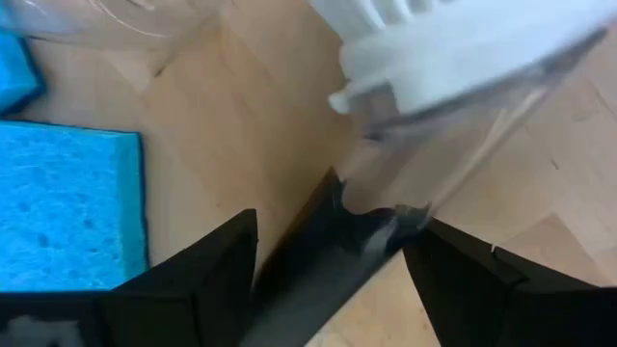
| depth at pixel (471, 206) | 98 millimetres |
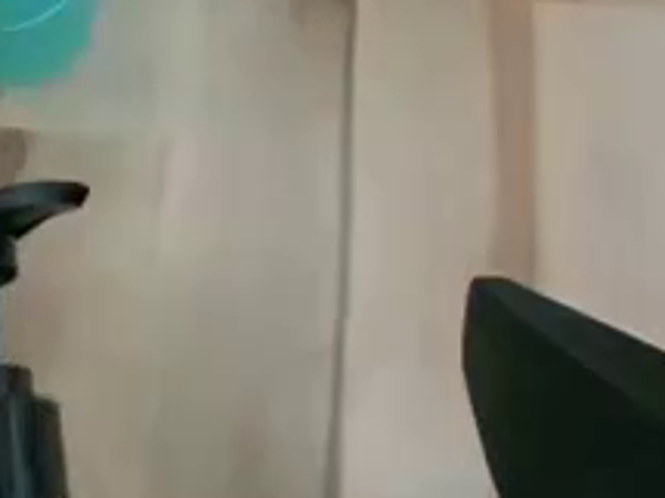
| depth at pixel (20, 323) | 233 millimetres |
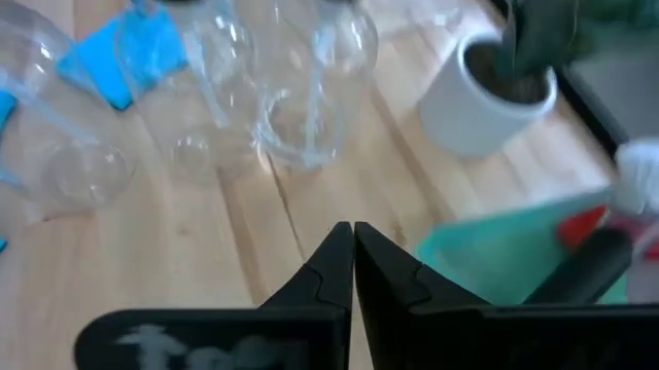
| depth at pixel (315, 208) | 269 millimetres |
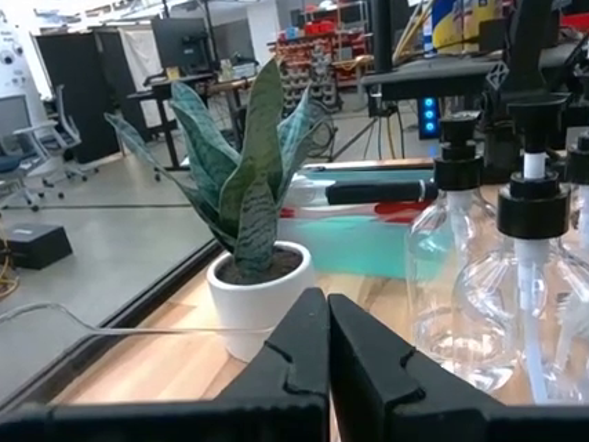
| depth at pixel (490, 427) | 37 millimetres |
